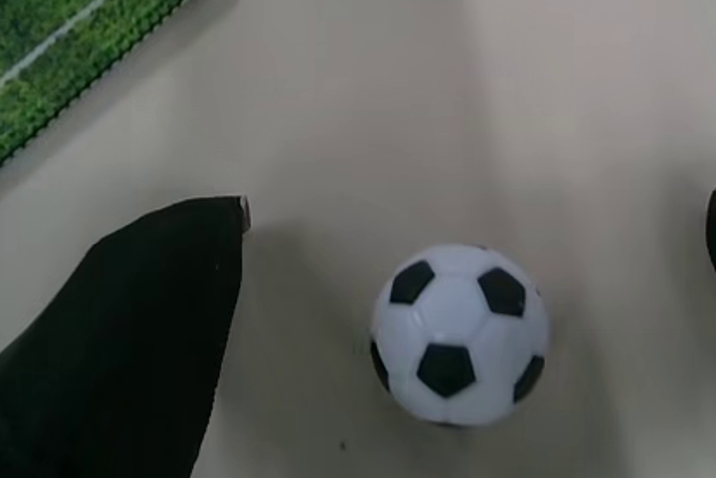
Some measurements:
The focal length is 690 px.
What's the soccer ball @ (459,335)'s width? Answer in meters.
about 0.023 m
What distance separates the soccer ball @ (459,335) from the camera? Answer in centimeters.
about 8.2 cm
